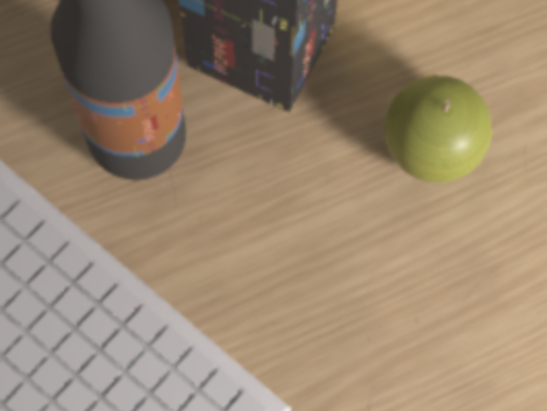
**Depth reading at the spot at pixel (50, 67)? A rough figure will do.**
approximately 78 cm

**Depth reading at the spot at pixel (87, 391)? A rough figure will do.**
approximately 70 cm

**Depth reading at the spot at pixel (54, 110)? A rough figure will do.**
approximately 77 cm

**Depth reading at the spot at pixel (100, 69)? A rough figure will do.**
approximately 62 cm

**Depth reading at the spot at pixel (401, 166)? A rough figure will do.**
approximately 73 cm

